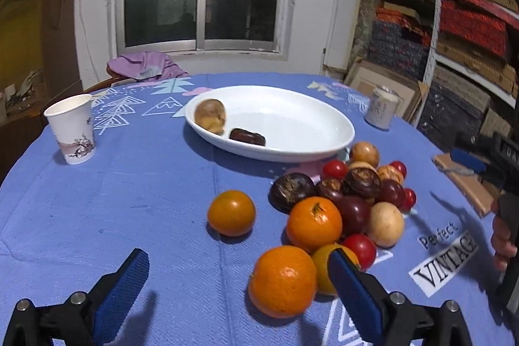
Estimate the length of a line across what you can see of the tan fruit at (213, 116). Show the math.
Actual size: about 4.4 cm
Opposite edges: (193, 114), (225, 118)
Size in the image = sqrt((225 - 193)^2 + (118 - 114)^2) = 32 px
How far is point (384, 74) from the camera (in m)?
1.087
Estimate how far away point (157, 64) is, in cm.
94.0
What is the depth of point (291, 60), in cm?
134.7
